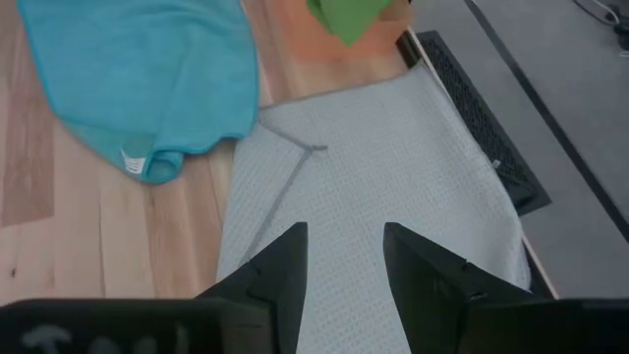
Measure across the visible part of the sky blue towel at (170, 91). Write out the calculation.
Physical size ≈ 25.6 cm
Edges: (45, 91), (257, 91)
Size in pixels = 257 − 45 = 212 px
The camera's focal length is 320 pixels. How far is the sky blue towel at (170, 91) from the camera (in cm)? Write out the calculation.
Distance from the camera = focal length × physical size / size in pixels = 320 × 25.6 / 212 = 38.6 cm
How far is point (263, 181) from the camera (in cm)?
38.3
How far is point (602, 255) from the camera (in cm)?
143.0
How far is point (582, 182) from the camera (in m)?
1.592
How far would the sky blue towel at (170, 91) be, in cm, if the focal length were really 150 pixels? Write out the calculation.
Distance from the camera = focal length × physical size / size in pixels = 150 × 25.6 / 212 = 18.1 cm
